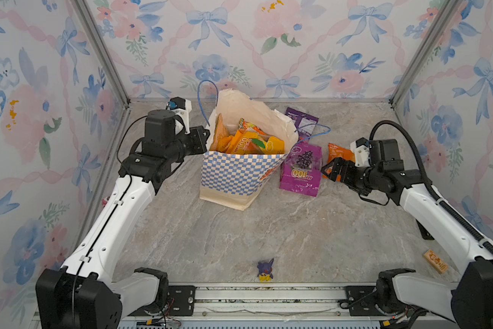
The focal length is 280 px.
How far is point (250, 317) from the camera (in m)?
0.735
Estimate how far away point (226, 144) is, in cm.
94.2
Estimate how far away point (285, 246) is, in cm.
84.8
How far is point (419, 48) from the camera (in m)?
1.059
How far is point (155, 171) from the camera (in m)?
0.535
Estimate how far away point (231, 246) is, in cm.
84.7
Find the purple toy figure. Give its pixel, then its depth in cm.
(265, 269), 75.8 cm
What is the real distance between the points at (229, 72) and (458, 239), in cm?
91.5
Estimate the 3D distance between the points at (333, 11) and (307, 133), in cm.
44.2
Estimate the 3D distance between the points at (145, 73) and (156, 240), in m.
0.657
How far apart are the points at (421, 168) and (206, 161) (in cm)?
49.6
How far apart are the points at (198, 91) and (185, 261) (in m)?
0.492
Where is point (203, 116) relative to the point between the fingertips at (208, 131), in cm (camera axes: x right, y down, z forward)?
-1.3, -4.3, -1.1
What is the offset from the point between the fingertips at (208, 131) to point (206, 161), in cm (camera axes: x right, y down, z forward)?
-0.1, 8.1, -3.1
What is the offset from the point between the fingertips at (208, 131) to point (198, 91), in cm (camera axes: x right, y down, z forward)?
-2.1, -10.5, -4.3
